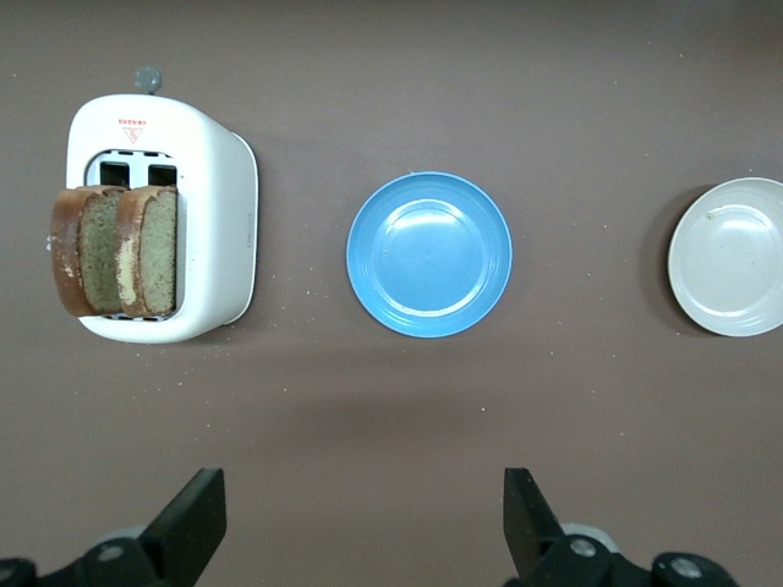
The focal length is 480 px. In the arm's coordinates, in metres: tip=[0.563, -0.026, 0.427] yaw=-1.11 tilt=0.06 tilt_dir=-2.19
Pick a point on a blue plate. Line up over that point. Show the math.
Blue plate: at (428, 256)
Spot straight below the gripper: (378, 302)
Gap right in the image ≈ 0.063 m
Gap up in the image ≈ 0.056 m
Image right, in the arm's axes = (cos(yaw), sin(yaw)) = (cos(-1.11), sin(-1.11)) = (0.445, -0.896)
Image up, in the arm's axes = (-sin(yaw), cos(yaw)) = (0.896, 0.445)
Move = gap right · image right + gap up · image up = 0.063 · (0.445, -0.896) + 0.056 · (0.896, 0.445) = (0.078, -0.032) m
Goal = tip + move = (0.563, -0.026) + (0.078, -0.032) = (0.641, -0.058) m
Length of the move = √(0.078² + (-0.032)²) = 0.084 m
Already lined up (within 0.02 m)? 0.084 ≥ 0.02, so no
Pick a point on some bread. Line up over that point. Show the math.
Bread: at (86, 210)
Spot straight below the gripper: (378, 302)
Gap right in the image ≈ -0.216 m
Gap up in the image ≈ 0.107 m
Image right, in the arm's axes = (cos(yaw), sin(yaw)) = (cos(-1.11), sin(-1.11)) = (0.445, -0.896)
Image up, in the arm's axes = (-sin(yaw), cos(yaw)) = (0.896, 0.445)
Move = gap right · image right + gap up · image up = -0.216 · (0.445, -0.896) + 0.107 · (0.896, 0.445) = (0.000, 0.241) m
Goal = tip + move = (0.563, -0.026) + (0.000, 0.241) = (0.563, 0.215) m
Length of the move = √(0.000² + 0.241²) = 0.241 m
Already lined up (within 0.02 m)? 0.241 ≥ 0.02, so no
